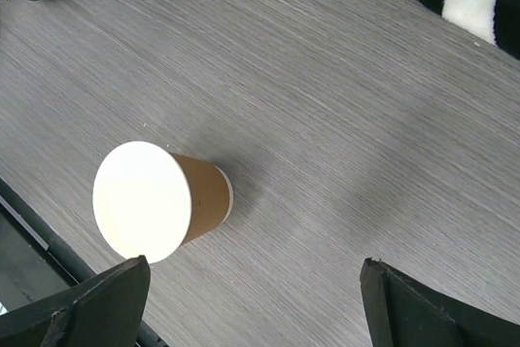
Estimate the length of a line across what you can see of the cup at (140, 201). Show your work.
True size ≈ 10.0 cm
Edge pixels: (93, 186), (216, 226)
Size in the image = √((216 - 93)² + (226 - 186)²) = 129 px
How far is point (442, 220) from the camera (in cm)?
28.0
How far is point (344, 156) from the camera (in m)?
0.303
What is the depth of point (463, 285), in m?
0.280
